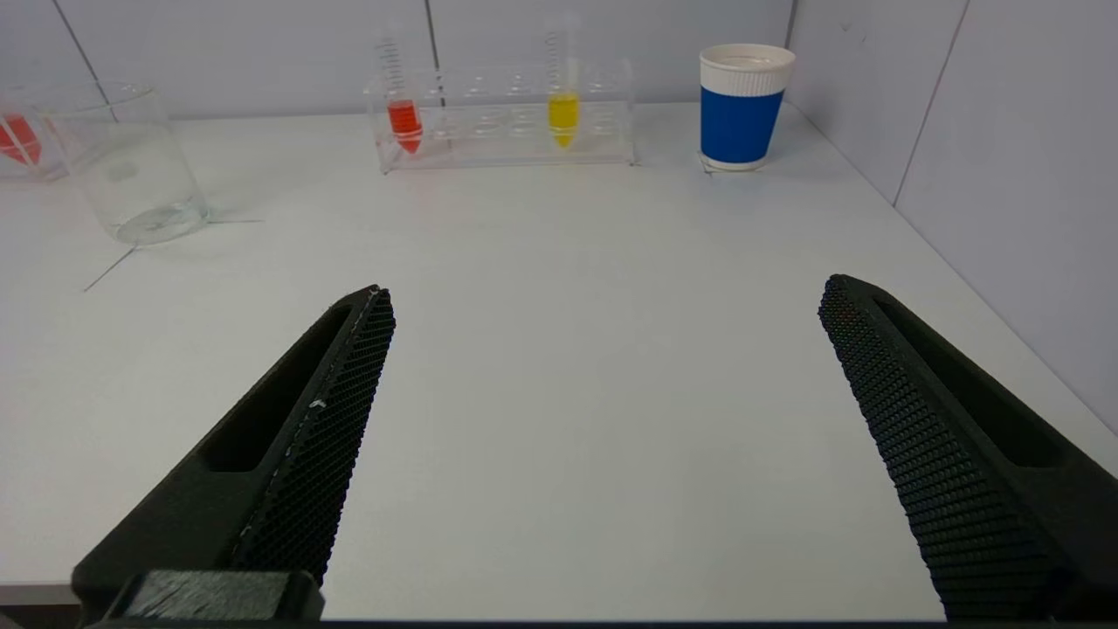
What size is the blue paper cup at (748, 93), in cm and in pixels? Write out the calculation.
Actual size ≈ 10.7 cm
Endpoints: (748, 44), (748, 169)
Size in the image = 169 − 44 = 125 px
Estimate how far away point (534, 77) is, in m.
0.657
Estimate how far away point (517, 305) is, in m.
0.360
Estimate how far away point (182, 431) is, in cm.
28.6
